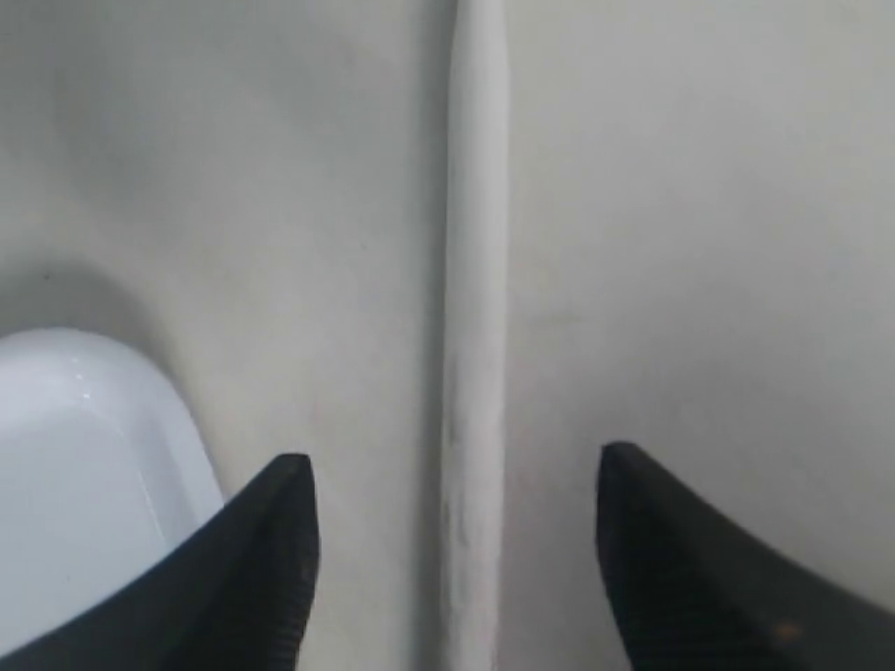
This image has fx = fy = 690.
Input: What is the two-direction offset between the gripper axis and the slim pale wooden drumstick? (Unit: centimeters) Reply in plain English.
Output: In its own frame, the gripper should go toward the slim pale wooden drumstick by 0.7cm right and 1.9cm up.
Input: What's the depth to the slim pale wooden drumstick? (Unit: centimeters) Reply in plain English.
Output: The depth of the slim pale wooden drumstick is 17.4cm.
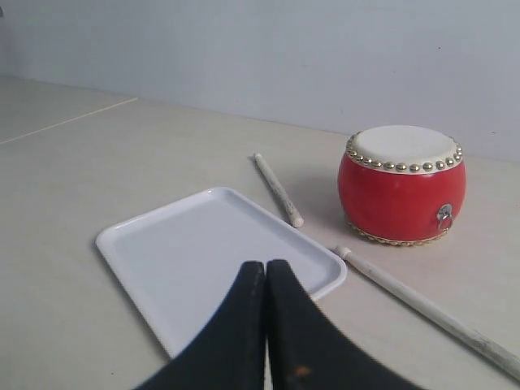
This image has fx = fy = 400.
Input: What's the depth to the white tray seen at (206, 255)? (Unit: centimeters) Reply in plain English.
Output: The depth of the white tray is 46.0cm.
